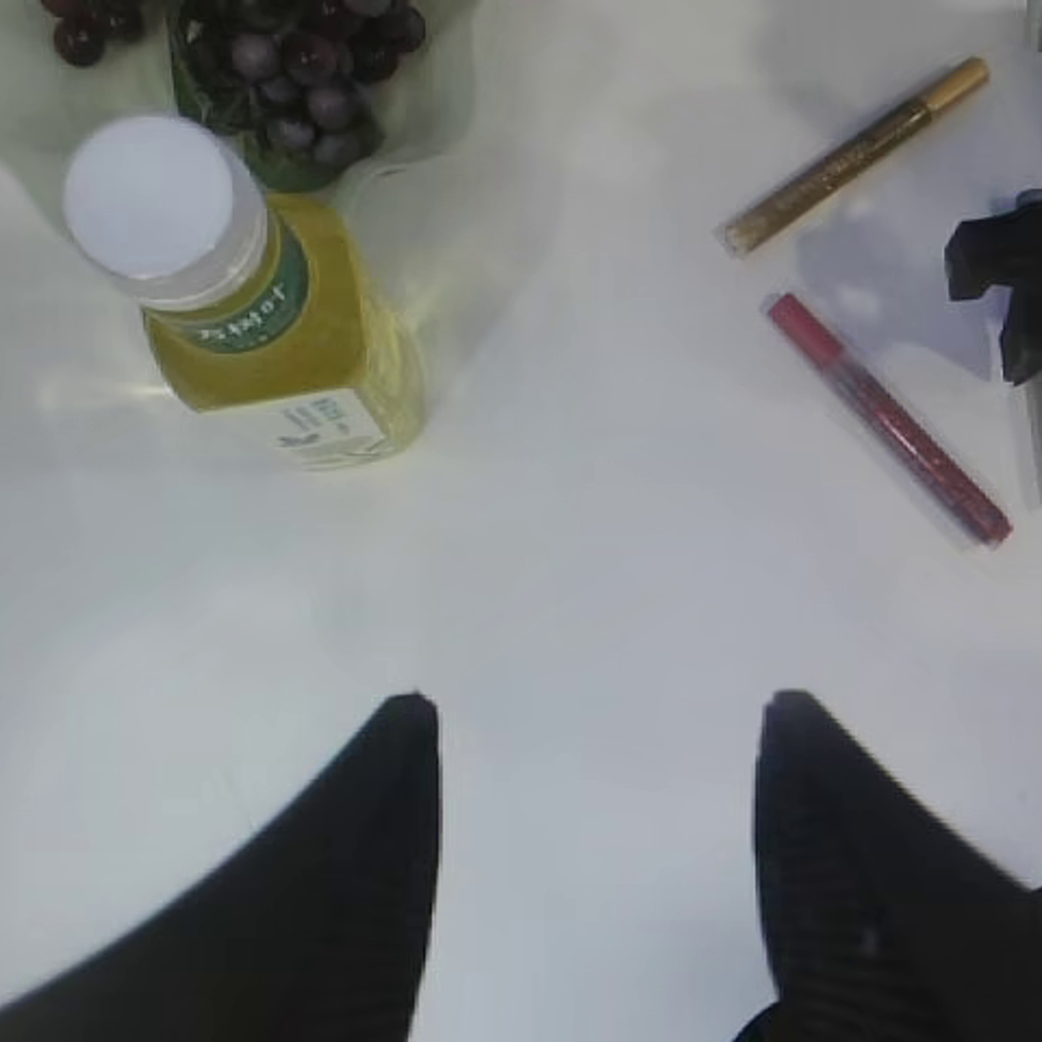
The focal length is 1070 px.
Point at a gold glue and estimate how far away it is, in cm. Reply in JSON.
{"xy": [854, 153], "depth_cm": 43.9}
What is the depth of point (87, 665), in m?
0.423
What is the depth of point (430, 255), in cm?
44.5
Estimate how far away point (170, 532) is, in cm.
43.0
